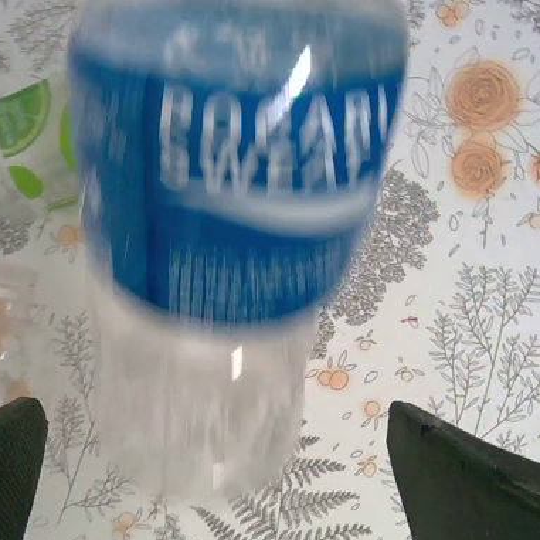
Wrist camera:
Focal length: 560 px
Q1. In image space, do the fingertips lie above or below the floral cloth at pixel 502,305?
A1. below

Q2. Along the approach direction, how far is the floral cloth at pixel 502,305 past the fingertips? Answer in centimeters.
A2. 13.1

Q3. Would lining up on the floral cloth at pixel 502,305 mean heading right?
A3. yes

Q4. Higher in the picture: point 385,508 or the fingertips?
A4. the fingertips

